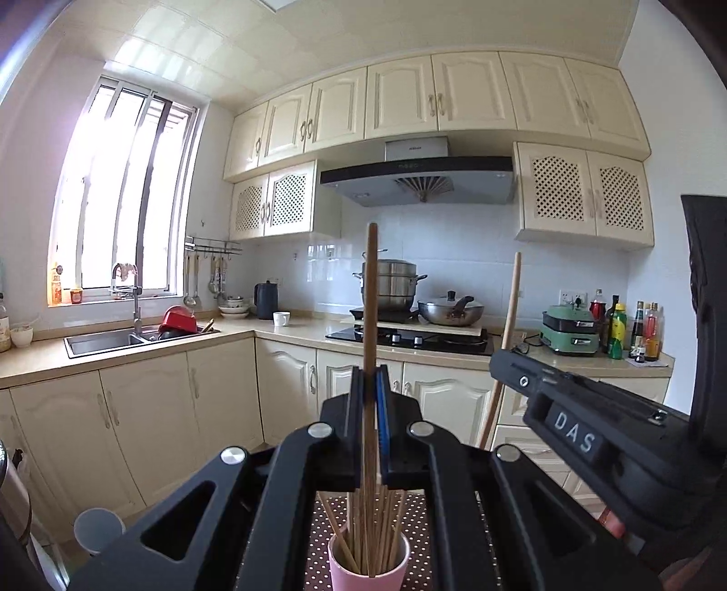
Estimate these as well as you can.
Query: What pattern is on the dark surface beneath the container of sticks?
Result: White polka dots
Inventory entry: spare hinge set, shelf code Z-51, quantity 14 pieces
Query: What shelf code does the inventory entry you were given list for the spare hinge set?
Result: Z-51
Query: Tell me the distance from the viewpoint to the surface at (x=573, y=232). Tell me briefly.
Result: Roughly 38.9 in.
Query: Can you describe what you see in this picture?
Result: A gripper is in front of a pink container of wooden sticks in a kitchen with cream cabinets, a stove, a range hood, a sink and a bright window.
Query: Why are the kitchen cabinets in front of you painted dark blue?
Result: The kitchen cabinets are cream-coloured, not dark blue.
